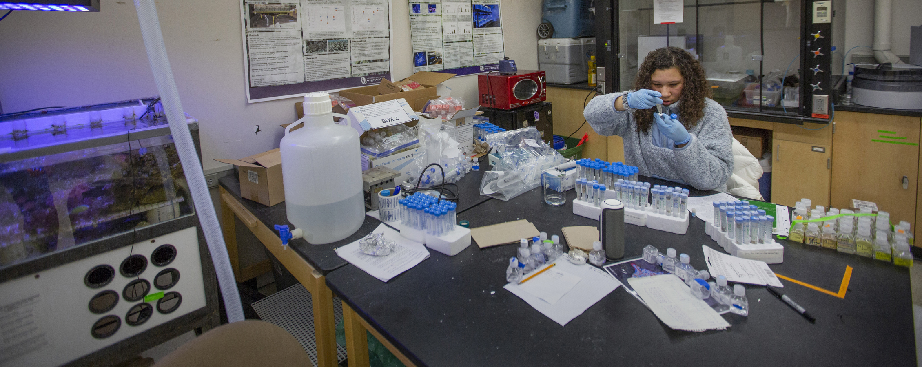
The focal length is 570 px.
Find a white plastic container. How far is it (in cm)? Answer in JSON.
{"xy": [322, 175], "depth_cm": 178.4}
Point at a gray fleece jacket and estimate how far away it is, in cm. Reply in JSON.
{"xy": [671, 161], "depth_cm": 226.9}
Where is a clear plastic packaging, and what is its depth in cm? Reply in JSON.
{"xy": [517, 163], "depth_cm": 236.2}
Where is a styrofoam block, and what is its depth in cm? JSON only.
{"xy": [760, 252], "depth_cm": 161.2}
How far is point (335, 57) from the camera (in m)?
3.013
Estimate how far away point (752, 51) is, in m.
3.344
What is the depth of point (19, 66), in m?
2.194
